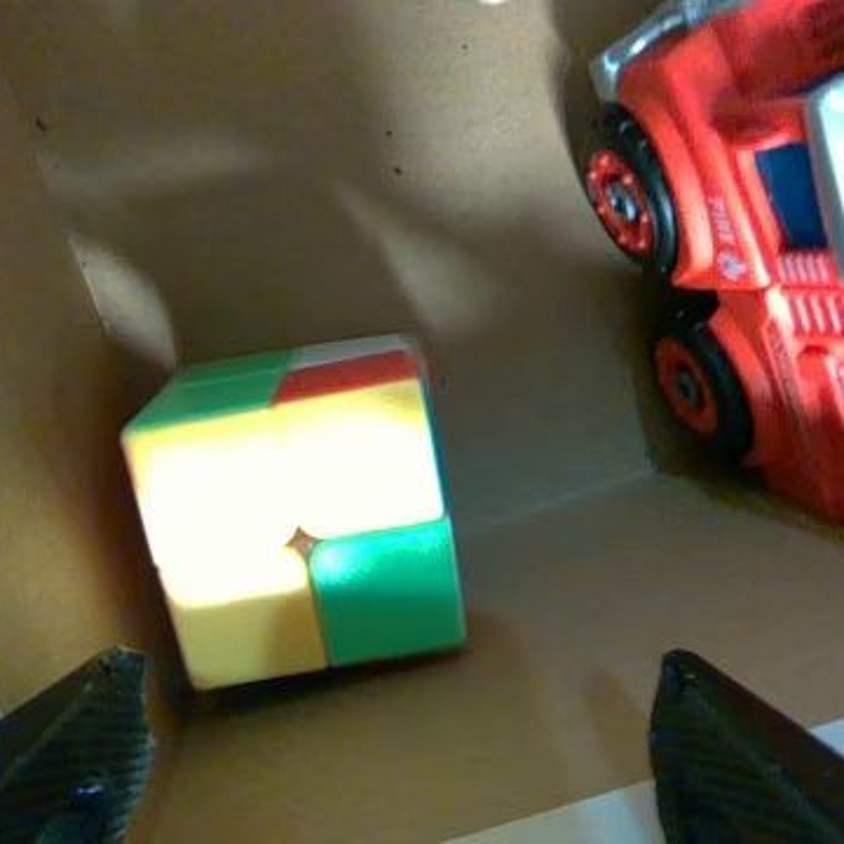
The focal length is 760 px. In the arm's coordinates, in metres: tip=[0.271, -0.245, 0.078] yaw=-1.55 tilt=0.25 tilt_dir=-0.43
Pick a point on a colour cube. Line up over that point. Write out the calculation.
Colour cube: pixel (277, 444)
Where the gripper would land: (358, 572)
Gap right in the image ≈ -0.013 m
Gap up in the image ≈ 0.022 m
Image right, in the arm's axes = (cos(yaw), sin(yaw)) = (cos(-1.55), sin(-1.55)) = (0.021, -1.000)
Image up, in the arm's axes = (-sin(yaw), cos(yaw)) = (1.000, 0.021)
Move = gap right × image right + gap up × image up = -0.013 × (0.021, -1.000) + 0.022 × (1.000, 0.021) = (0.022, 0.013) m
Goal = tip + move = (0.271, -0.245) + (0.022, 0.013) = (0.293, -0.232) m
Length of the move = √(0.022² + 0.013²) = 0.026 m
Lined up before the move (within 0.02 m)? 0.026 ≥ 0.02, so no
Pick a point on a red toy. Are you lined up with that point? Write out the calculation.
Red toy: pixel (779, 376)
Where the gripper would land: (358, 572)
Gap right in the image ≈ 0.076 m
Gap up in the image ≈ 0.032 m
Image right, in the arm's axes = (cos(yaw), sin(yaw)) = (cos(-1.55), sin(-1.55)) = (0.021, -1.000)
Image up, in the arm's axes = (-sin(yaw), cos(yaw)) = (1.000, 0.021)
Move = gap right × image right + gap up × image up = 0.076 × (0.021, -1.000) + 0.032 × (1.000, 0.021) = (0.034, -0.075) m
Goal = tip + move = (0.271, -0.245) + (0.034, -0.075) = (0.305, -0.320) m
Length of the move = √(0.034² + (-0.075)²) = 0.082 m
Lined up (within 0.02 m)? 0.082 ≥ 0.02, so no
